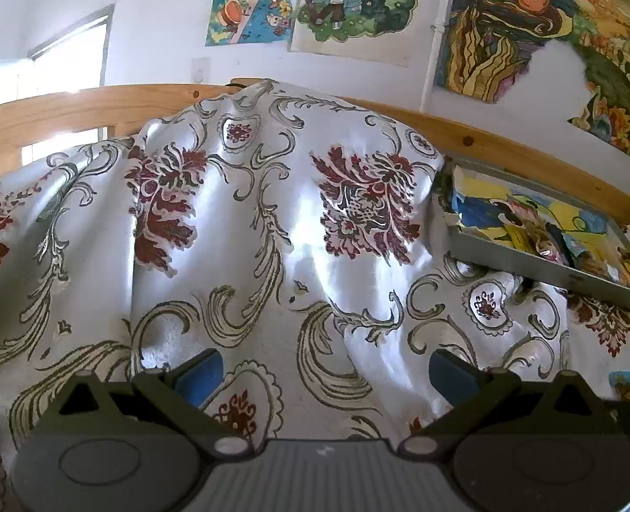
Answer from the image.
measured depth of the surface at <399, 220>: 36 cm.
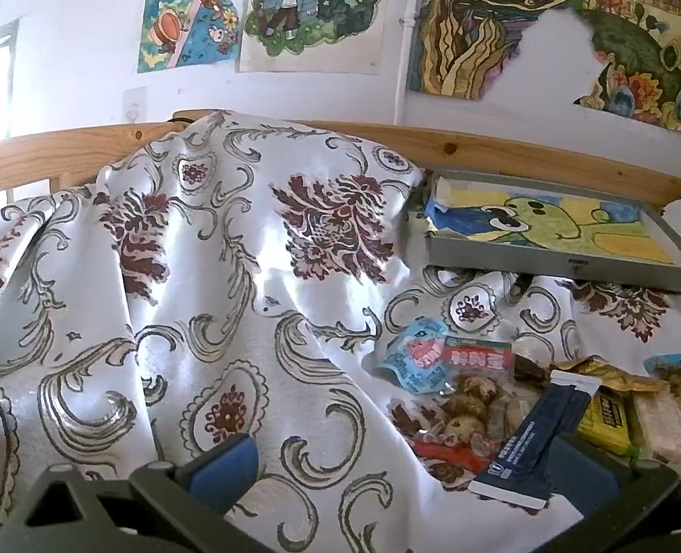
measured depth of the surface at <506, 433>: 29 cm.
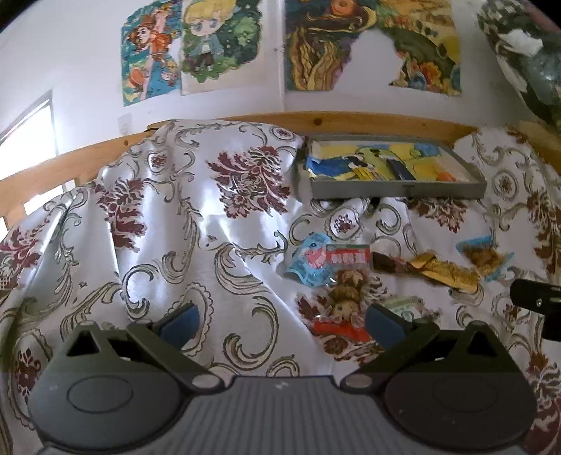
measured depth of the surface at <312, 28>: 53 cm.
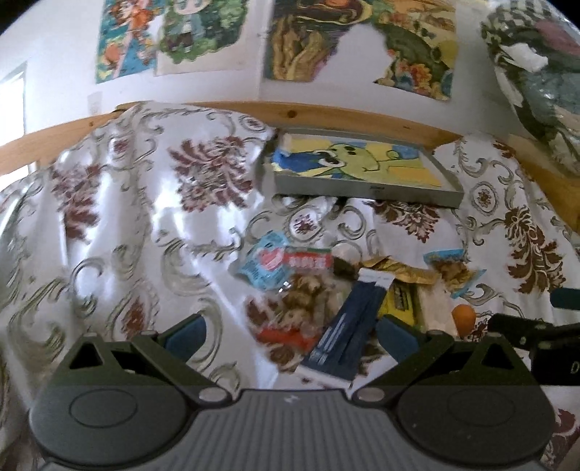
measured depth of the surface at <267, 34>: 52 cm.
